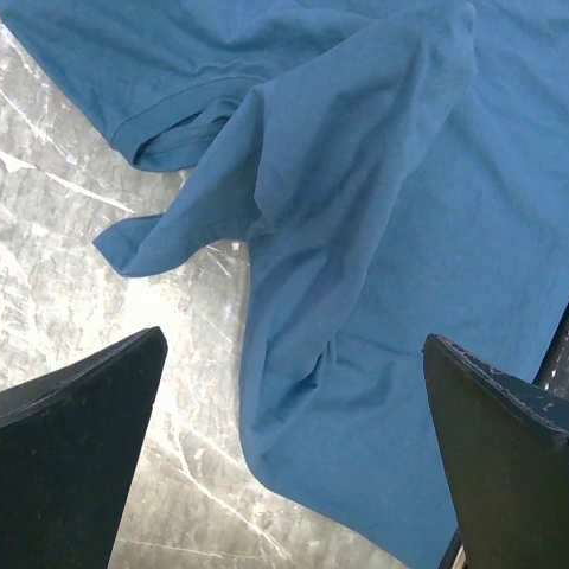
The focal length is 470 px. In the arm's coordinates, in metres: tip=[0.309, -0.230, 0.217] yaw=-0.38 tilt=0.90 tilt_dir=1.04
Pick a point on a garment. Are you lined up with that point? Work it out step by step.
Garment: at (413, 159)
Going straight down, the gripper lands at: (259, 313)
Offset right in the image ≈ 0.078 m
Offset up in the image ≈ 0.088 m
Image right, in the arm's axes = (cos(yaw), sin(yaw)) = (cos(-0.38), sin(-0.38)) = (0.929, -0.371)
Image up, in the arm's axes = (-sin(yaw), cos(yaw)) = (0.371, 0.929)
Move = offset right × image right + offset up × image up = 0.078 × (0.929, -0.371) + 0.088 × (0.371, 0.929) = (0.105, 0.053) m
New position = tip + move = (0.309, -0.230) + (0.105, 0.053) = (0.414, -0.177) m
Length of the move = √(0.105² + 0.053²) = 0.118 m
Lined up (within 0.02 m)? 0.118 ≥ 0.02, so no
